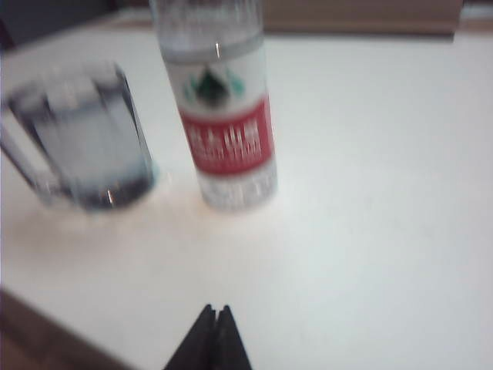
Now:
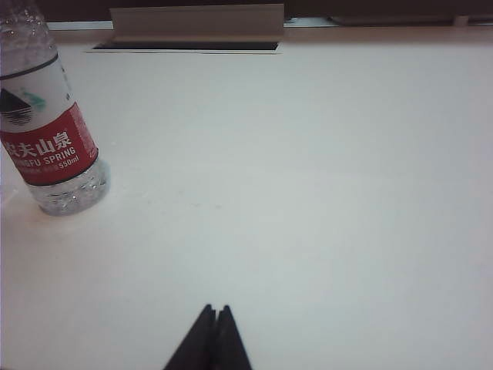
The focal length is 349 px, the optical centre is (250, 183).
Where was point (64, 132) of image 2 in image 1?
[254, 121]
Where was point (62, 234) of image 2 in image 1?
[230, 235]
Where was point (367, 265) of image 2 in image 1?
out of view
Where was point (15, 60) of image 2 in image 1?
[226, 29]
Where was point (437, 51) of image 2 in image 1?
out of view
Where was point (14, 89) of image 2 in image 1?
[218, 64]
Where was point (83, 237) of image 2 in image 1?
[254, 243]
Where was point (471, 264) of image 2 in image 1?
out of view
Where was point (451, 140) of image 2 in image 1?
out of view
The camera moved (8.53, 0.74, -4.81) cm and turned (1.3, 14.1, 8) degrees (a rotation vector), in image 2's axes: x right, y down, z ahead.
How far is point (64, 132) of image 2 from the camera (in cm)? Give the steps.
Match in image 1: (254, 121)
Lens distortion: small
Corrected for the turn = (254, 121) rotated by (-1.3, -14.1, -8) degrees = (159, 134)
Shift in x = 159 - 64 = 95 px
Pixels from centre = 159 - 250 = -91 px
Depth = (focal length * move right - pixels from centre * move ahead) / shift = (349 * 8.53 - (-91) * (-4.81)) / 95 = (2976.97 - 437.71) / 95 = 2539.26 / 95 = 26.7 cm
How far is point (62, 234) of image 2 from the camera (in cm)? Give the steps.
Match in image 1: (230, 235)
Lens distortion: small
Corrected for the turn = (230, 235) rotated by (-1.3, -14.1, -8) degrees = (149, 254)
Shift in x = 149 - 62 = 87 px
Pixels from centre = 149 - 250 = -101 px
Depth = (focal length * move right - pixels from centre * move ahead) / shift = (349 * 8.53 - (-101) * (-4.81)) / 87 = (2976.97 - 485.81) / 87 = 2491.16 / 87 = 28.6 cm
